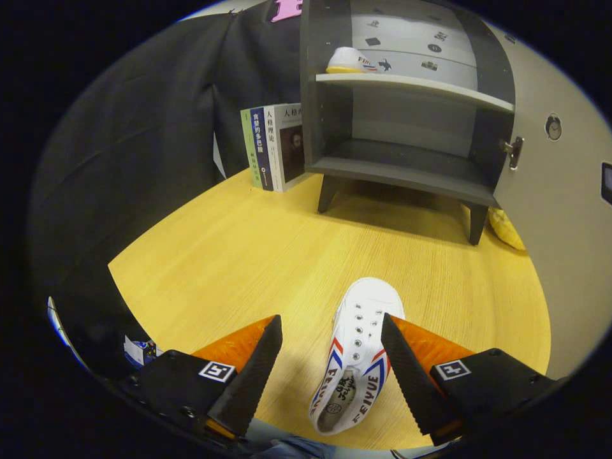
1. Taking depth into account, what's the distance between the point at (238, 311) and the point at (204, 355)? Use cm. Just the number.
18.7
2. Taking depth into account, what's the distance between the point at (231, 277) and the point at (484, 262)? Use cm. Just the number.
43.5
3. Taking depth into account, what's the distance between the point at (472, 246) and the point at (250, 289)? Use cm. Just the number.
40.2
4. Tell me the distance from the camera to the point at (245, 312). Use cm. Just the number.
26.1
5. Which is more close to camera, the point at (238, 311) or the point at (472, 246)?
point at (238, 311)
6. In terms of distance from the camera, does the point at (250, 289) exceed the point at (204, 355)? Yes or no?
yes
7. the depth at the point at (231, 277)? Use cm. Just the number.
31.2
